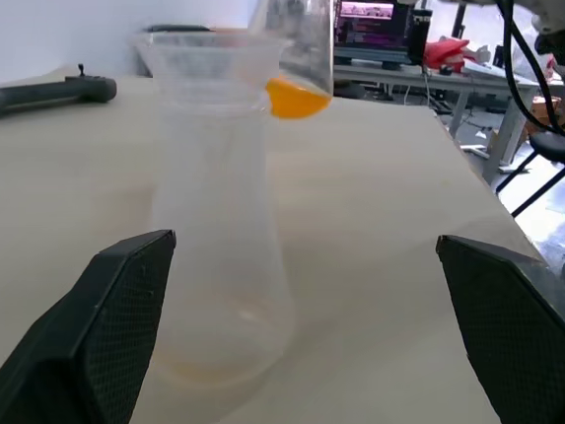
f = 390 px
Which is closer to where the photo was taken from, the spot at (118, 248) or the spot at (500, 239)?
Answer: The spot at (118, 248) is the nearer one.
Give me the direct distance from the spot at (551, 287) to the spot at (130, 293). (in centimeters)
Answer: They're about 7.5 cm apart.
Say whether the spot at (130, 293) sits closer to the lens than the spot at (459, 291) does. Write 1 for yes and 0 for no.
Answer: 1
Would the spot at (551, 287) be more than 4.6 cm from the camera in this shot? Write 1 for yes and 0 for no.
Answer: 1
Estimate depth: the spot at (450, 259). (in centimeters)
Answer: Looks like 9.8 cm.
Let me know the depth of the spot at (529, 349). (in centimeters)
Answer: Depth: 6.6 cm.
